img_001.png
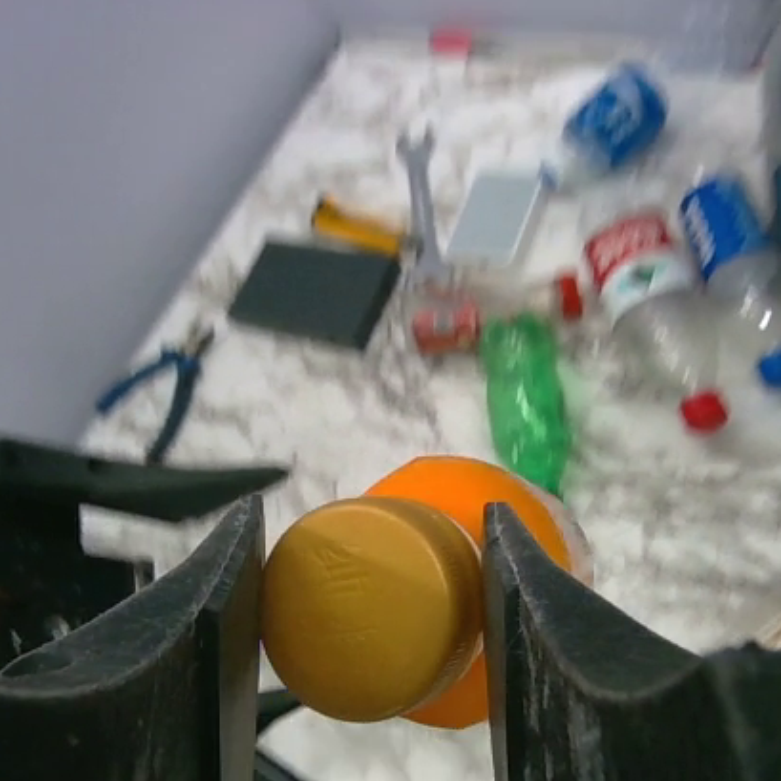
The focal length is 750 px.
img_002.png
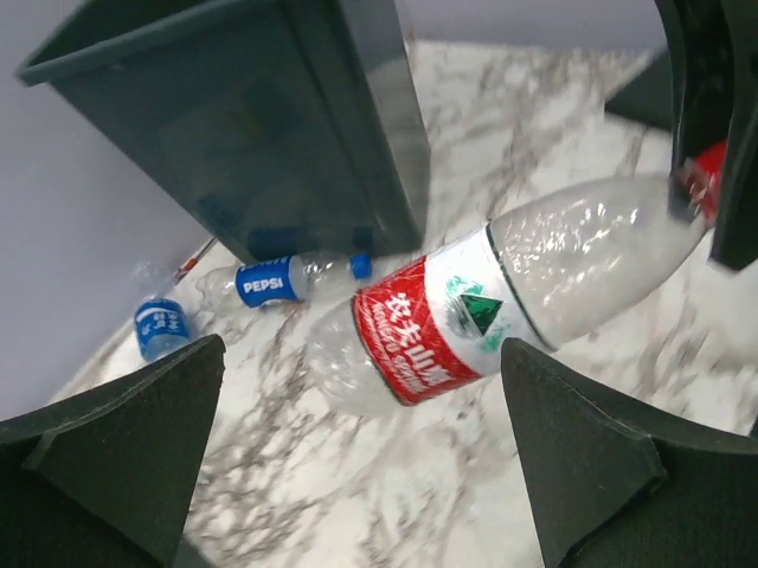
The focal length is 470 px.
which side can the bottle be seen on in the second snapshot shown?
right
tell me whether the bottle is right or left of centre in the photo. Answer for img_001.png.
right
